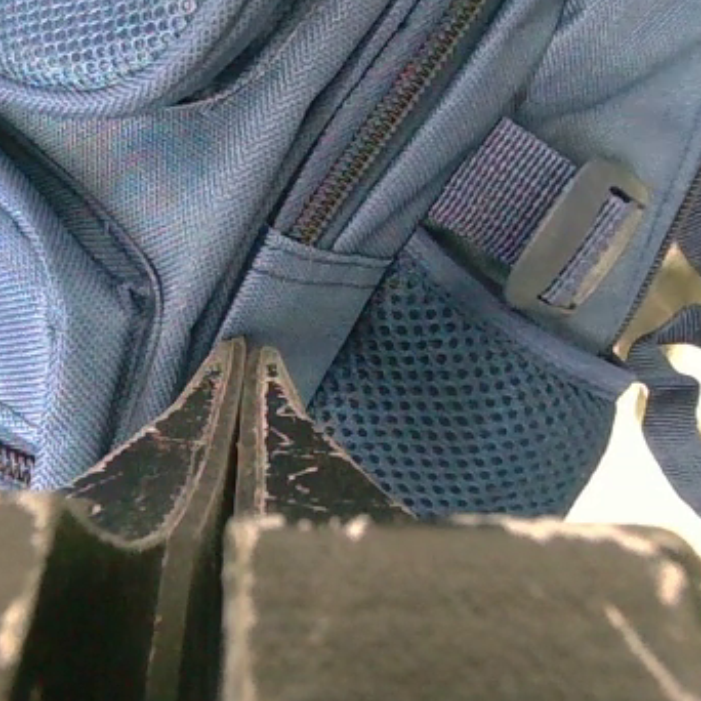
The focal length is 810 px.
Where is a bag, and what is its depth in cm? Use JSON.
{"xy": [42, 15], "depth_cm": 12.5}
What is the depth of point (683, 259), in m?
0.262
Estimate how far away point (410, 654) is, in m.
0.030
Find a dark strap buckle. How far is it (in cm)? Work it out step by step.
Location: (560, 238)
Edge pixels: (528, 312), (628, 172)
Apparent span = sqrt((628 - 528)^2 + (312 - 172)^2) = 172 px
True span ≈ 3.6 cm
Depth = focal length * true span / apparent span = 810 * 3.6 / 172 = 17.0 cm
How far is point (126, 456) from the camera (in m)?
0.091
